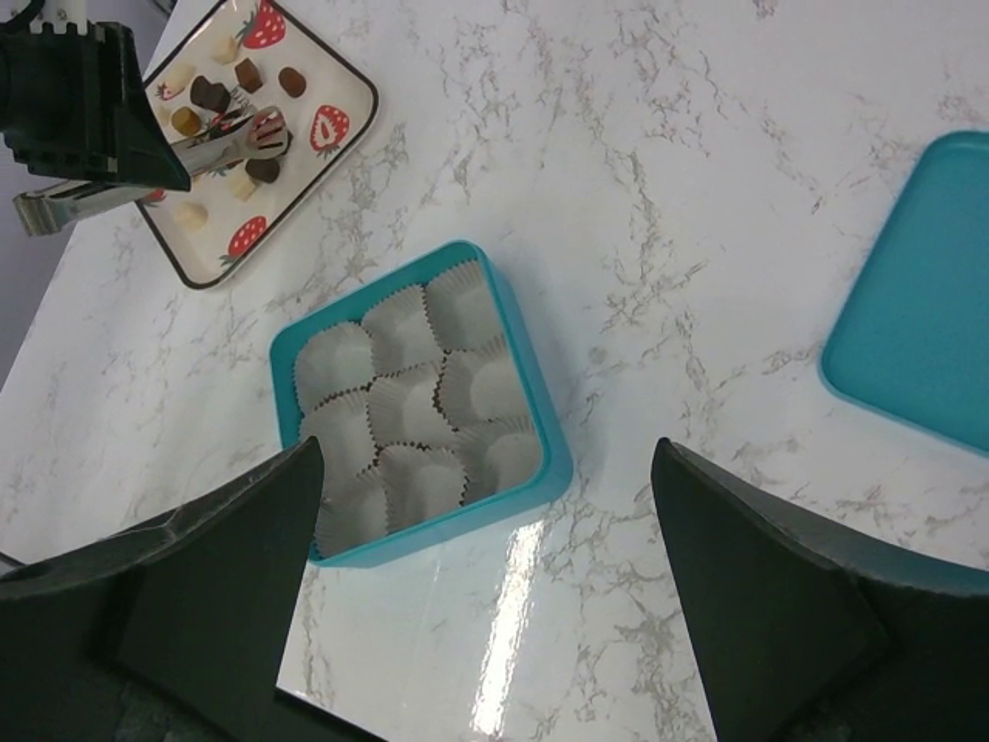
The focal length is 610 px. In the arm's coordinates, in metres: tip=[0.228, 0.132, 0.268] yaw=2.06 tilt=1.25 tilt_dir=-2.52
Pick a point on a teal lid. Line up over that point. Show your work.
Teal lid: at (918, 294)
Going straight down, the gripper lands at: (647, 542)
Offset right in the picture ≈ 0.173 m
Offset up in the picture ≈ 0.134 m
Picture right, in the arm's axes = (cos(yaw), sin(yaw)) = (cos(2.06), sin(2.06)) = (-0.470, 0.883)
Picture up, in the arm's axes = (-sin(yaw), cos(yaw)) = (-0.883, -0.470)
Move = offset right * picture right + offset up * picture up = 0.173 * (-0.470, 0.883) + 0.134 * (-0.883, -0.470) = (-0.200, 0.090) m
New position = tip + move = (0.228, 0.132) + (-0.200, 0.090) = (0.028, 0.222) m
Length of the move = sqrt((-0.200)^2 + 0.090^2) = 0.219 m
Already lined up (within 0.02 m)? 0.219 >= 0.02, so no
